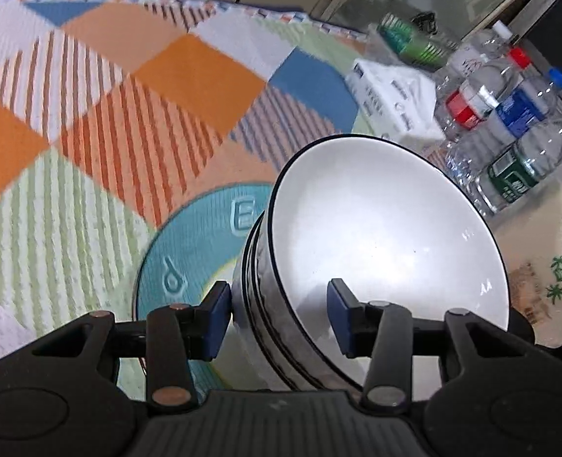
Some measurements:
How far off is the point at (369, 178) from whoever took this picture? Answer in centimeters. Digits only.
18.0

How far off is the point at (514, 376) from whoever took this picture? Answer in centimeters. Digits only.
6.0

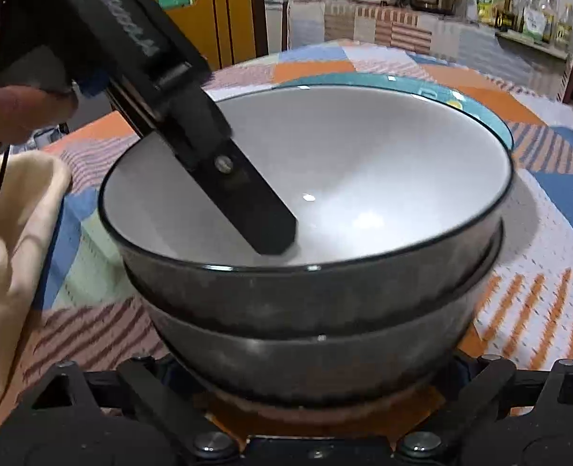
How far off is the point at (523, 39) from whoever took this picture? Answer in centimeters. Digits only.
94.7

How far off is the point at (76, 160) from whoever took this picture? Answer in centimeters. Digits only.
32.7

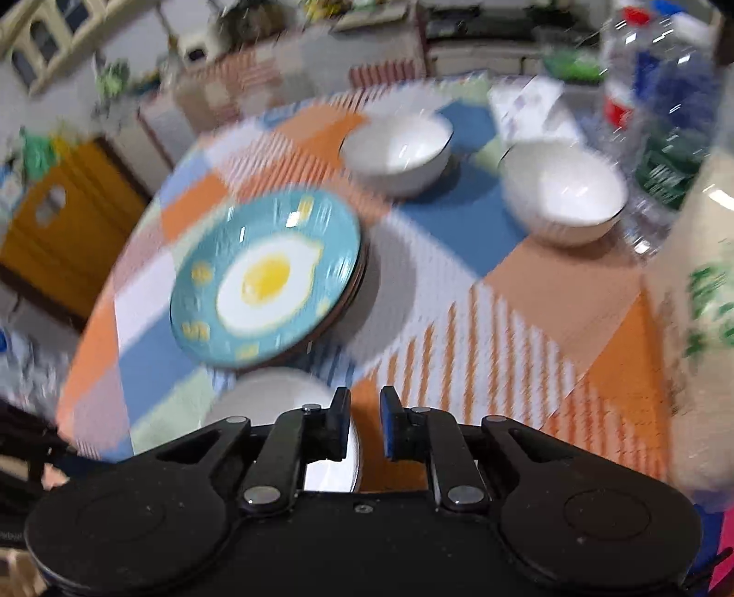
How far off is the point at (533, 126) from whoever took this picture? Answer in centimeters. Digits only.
30.6

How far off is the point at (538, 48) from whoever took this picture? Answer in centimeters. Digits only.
90.5

